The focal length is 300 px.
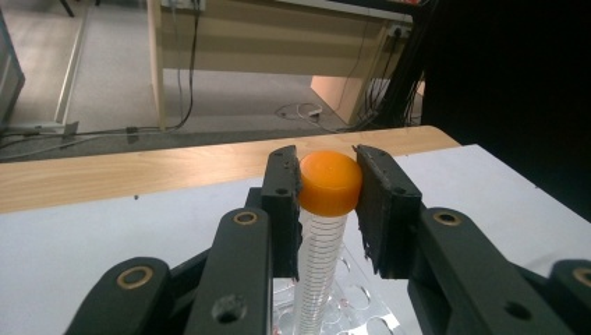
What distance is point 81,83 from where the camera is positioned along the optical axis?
1.769 meters

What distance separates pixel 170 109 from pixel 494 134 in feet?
4.954

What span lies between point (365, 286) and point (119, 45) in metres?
2.711

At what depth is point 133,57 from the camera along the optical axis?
218.5 cm

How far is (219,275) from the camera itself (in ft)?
0.172

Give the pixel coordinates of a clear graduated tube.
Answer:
[331,183]

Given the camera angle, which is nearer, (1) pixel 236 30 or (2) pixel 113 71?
(1) pixel 236 30

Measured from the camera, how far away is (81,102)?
5.278 ft

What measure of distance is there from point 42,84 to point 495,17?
2210 mm

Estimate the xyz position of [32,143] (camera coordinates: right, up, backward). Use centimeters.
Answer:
(-112.7, 10.5, -128.8)

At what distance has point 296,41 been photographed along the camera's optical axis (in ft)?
4.984

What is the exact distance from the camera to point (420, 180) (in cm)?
44.6

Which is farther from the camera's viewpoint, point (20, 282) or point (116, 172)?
point (116, 172)

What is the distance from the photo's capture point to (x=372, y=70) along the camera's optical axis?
69.81 inches

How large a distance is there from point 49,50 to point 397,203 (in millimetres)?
2661

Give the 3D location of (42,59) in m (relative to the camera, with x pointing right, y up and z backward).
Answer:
(-1.589, 0.679, -1.886)

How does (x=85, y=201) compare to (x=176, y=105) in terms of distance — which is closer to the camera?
(x=85, y=201)

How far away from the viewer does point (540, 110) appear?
99.9 centimetres
